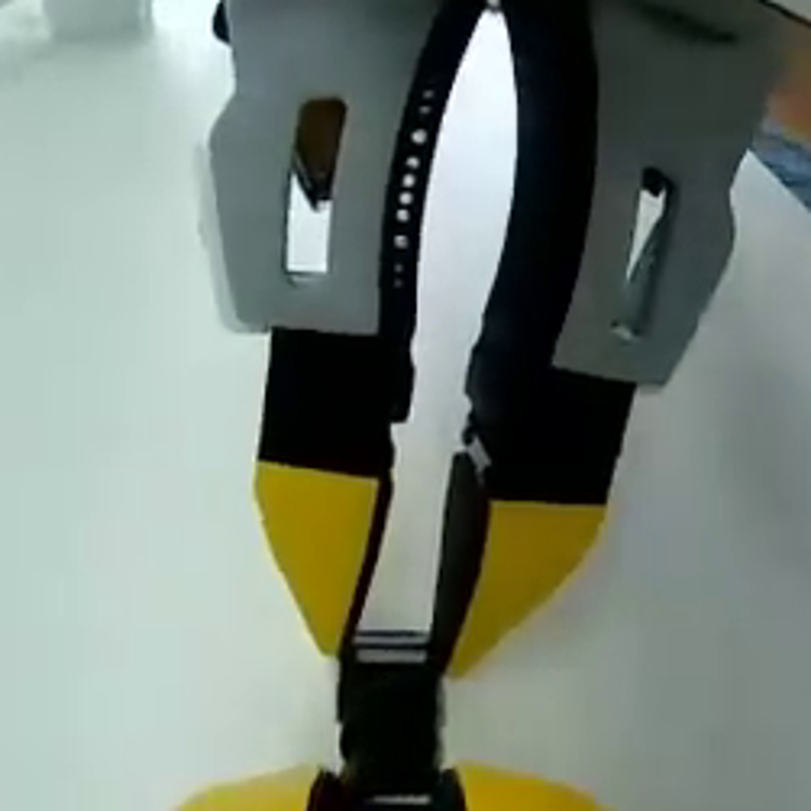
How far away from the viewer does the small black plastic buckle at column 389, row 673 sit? That's 0.135m.
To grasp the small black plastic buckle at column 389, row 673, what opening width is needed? Roughly 0.020m.
